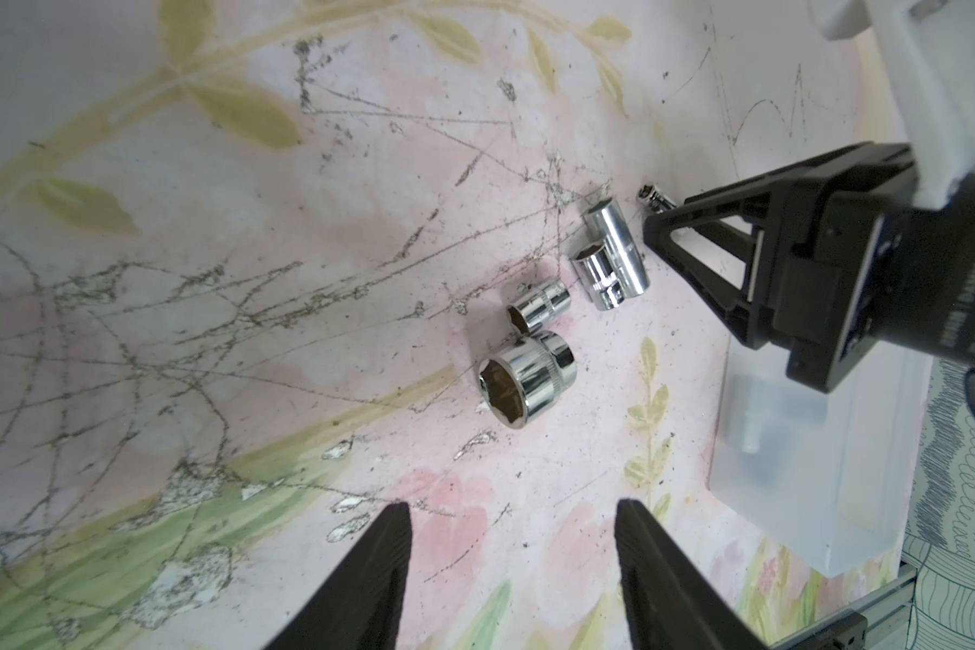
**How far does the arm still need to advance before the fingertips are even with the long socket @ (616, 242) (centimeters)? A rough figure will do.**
11 cm

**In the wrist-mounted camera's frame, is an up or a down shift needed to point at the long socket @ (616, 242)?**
Up

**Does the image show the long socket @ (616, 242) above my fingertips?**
Yes

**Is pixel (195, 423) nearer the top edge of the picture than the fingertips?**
Yes

